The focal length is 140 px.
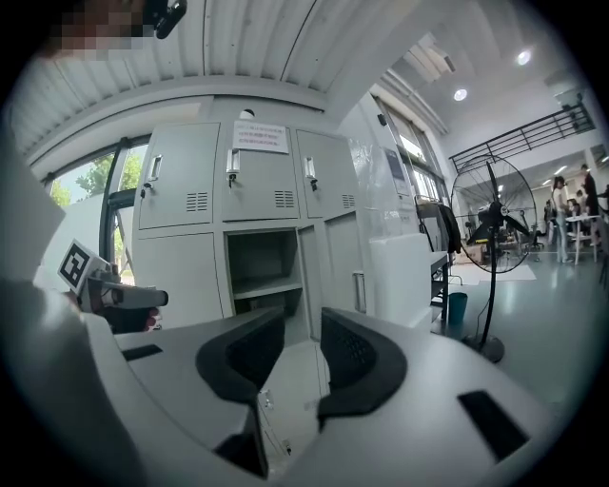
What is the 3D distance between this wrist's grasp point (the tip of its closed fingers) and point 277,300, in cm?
80.7

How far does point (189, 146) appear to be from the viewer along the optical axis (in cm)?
38.2

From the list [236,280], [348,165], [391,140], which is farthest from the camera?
[391,140]

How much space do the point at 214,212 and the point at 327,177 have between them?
17.96 inches

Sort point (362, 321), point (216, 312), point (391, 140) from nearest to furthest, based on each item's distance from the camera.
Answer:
point (362, 321)
point (216, 312)
point (391, 140)

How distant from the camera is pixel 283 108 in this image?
1.070 m

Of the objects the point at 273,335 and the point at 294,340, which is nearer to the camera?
the point at 273,335

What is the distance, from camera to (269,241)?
33.43 inches

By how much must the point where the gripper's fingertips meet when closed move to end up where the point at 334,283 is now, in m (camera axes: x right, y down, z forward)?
(0.093, 0.067, 0.275)

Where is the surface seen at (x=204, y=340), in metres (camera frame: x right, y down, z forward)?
(-0.041, 0.041, 0.045)

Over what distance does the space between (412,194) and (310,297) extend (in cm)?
207.4

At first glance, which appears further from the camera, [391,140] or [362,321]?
[391,140]

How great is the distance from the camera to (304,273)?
49.1 centimetres

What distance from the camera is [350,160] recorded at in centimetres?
64.6

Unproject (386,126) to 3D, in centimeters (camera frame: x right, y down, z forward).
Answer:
(131.7, -180.9, 172.0)

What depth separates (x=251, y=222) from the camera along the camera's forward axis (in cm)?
44.6

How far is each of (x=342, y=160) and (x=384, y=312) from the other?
75.4 cm

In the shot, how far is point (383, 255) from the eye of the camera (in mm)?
592

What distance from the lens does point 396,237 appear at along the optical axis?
68.2 cm

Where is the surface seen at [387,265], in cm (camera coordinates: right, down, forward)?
(37.6, 11.4, 58.1)

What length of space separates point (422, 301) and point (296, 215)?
0.903 metres

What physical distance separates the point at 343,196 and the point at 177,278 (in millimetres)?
681

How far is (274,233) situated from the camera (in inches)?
33.97

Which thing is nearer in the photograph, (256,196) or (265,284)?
(256,196)

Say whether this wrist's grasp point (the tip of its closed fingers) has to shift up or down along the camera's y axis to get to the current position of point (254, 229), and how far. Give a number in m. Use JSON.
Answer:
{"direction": "up", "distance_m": 0.088}

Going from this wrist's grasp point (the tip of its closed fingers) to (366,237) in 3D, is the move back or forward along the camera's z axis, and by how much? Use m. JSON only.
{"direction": "forward", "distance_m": 0.192}

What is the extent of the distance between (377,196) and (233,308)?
36.26 inches
